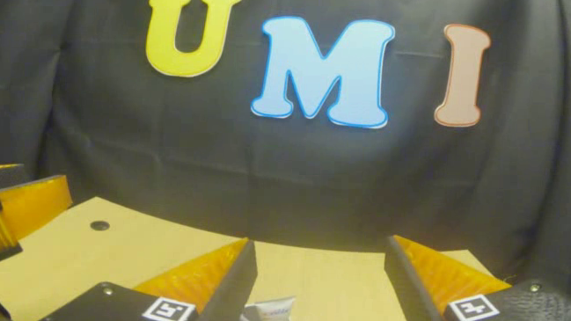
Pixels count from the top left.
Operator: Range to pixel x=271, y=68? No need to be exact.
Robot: 0.71 meters.
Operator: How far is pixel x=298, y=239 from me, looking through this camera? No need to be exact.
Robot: 0.77 meters.
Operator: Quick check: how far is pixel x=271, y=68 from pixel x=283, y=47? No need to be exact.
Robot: 0.07 meters.
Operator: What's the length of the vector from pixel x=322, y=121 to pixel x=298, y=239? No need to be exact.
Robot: 0.37 meters.
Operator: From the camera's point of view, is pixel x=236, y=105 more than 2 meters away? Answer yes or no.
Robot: No.
